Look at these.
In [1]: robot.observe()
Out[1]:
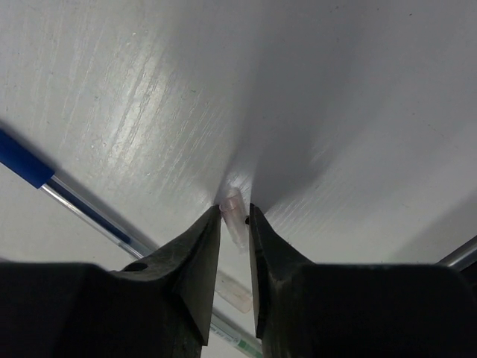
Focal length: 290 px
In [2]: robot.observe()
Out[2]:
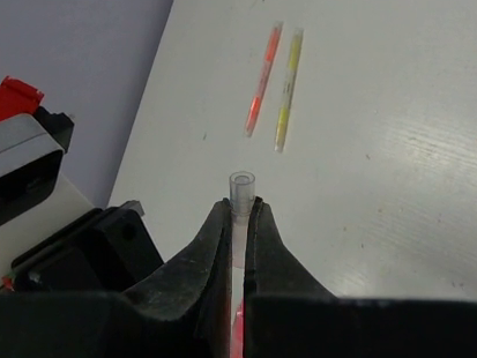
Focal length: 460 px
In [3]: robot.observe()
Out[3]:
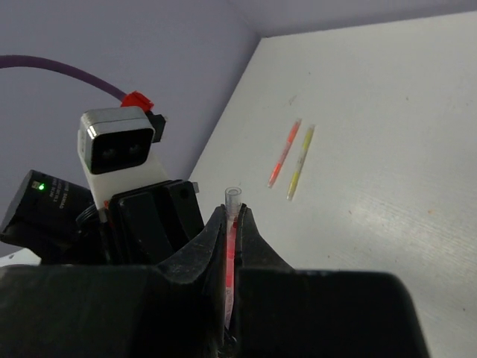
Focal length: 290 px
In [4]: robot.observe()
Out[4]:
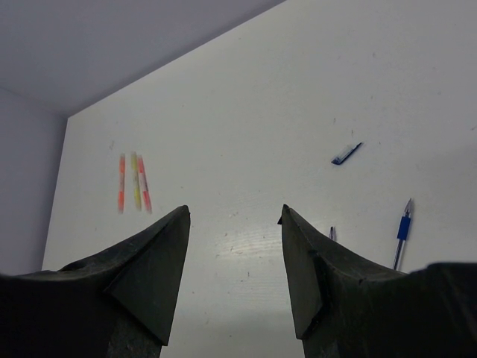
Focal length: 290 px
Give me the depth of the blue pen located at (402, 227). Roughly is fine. 14 inches.
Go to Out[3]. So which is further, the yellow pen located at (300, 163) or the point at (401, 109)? The yellow pen located at (300, 163).
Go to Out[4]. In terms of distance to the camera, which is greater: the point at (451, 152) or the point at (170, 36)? The point at (170, 36).
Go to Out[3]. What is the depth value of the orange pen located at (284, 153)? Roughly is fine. 24 inches.
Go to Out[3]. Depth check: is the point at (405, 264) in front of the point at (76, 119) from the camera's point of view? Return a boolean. True
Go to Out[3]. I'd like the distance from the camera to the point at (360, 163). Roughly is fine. 18 inches.
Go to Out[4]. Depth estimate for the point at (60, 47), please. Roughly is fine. 27 inches.
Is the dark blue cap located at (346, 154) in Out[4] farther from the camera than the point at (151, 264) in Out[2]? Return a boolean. True
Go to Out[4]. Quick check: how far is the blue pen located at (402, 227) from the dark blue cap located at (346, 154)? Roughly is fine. 5 inches.
